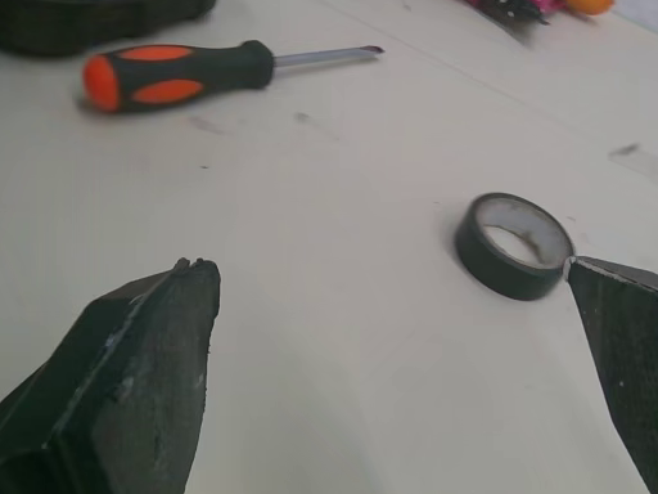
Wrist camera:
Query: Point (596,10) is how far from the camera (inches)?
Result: Depth: 20.7 inches.
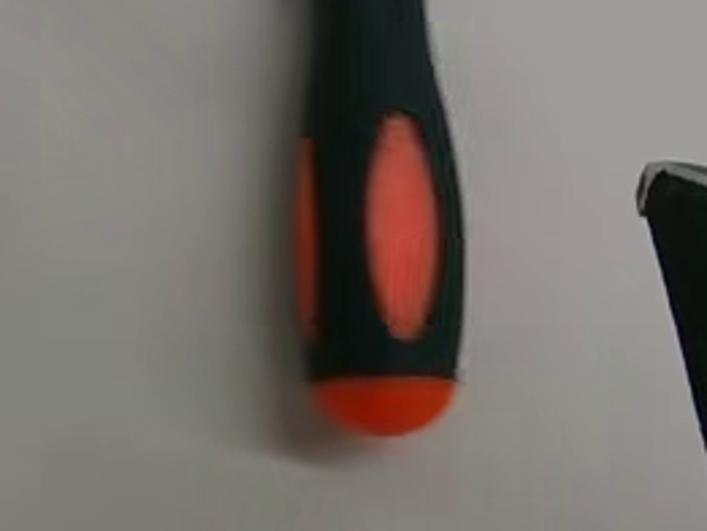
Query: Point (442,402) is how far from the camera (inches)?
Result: Depth: 6.3 inches.
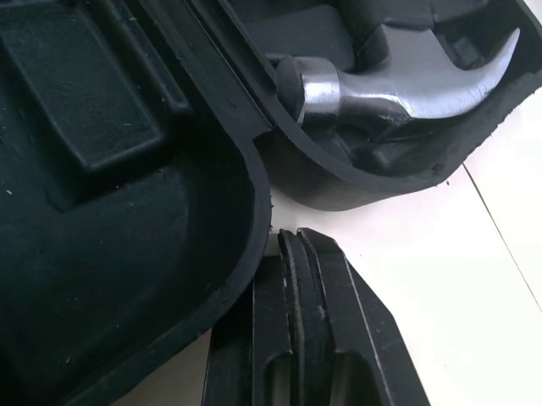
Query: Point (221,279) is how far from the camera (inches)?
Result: Depth: 2.5 inches.
